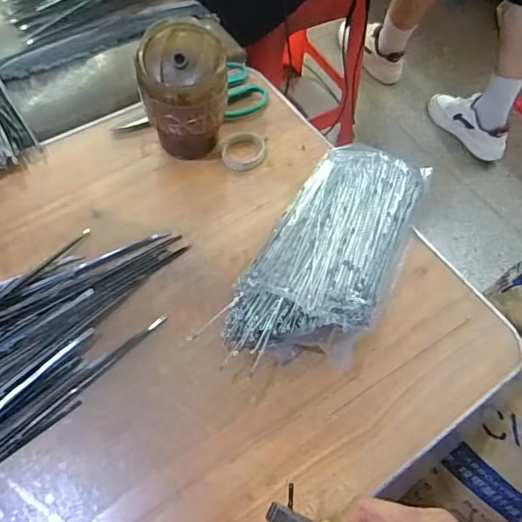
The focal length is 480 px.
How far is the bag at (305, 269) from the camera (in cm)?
44.5
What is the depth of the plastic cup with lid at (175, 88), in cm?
48.9
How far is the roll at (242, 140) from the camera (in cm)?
52.7
